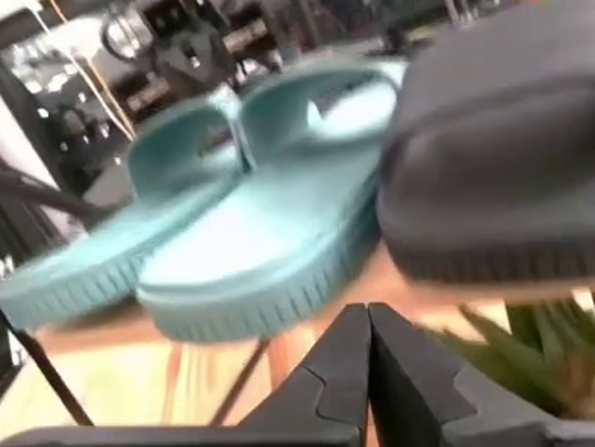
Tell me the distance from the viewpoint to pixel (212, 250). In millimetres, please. Around 177 millimetres
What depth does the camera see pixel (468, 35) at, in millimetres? Around 187 millimetres
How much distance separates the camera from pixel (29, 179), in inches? Around 28.6 inches
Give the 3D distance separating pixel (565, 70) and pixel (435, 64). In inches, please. Around 2.2 inches
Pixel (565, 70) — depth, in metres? Around 0.137 metres
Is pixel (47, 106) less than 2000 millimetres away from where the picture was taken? No
